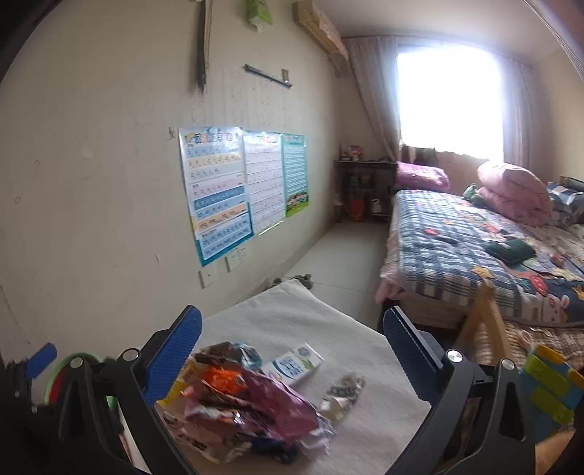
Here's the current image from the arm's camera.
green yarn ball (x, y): can't see any green yarn ball
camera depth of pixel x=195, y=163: 0.79 m
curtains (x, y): x=372, y=91
